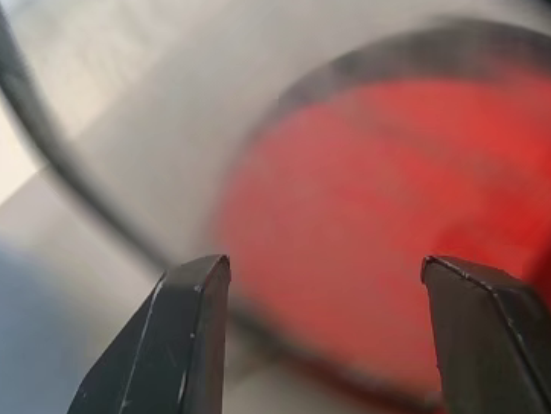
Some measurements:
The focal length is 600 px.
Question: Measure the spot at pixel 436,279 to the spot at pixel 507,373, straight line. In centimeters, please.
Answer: About 3.3 centimeters apart.

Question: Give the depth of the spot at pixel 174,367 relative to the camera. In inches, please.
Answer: Depth: 2.6 inches.

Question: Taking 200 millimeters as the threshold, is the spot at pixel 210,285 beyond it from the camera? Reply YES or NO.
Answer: NO

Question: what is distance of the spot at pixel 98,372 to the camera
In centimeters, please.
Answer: Maybe 6.8 centimeters.

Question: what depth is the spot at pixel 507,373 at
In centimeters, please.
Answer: The spot at pixel 507,373 sits about 7.0 centimeters away.

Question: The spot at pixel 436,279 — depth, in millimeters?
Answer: 103 millimeters or so.

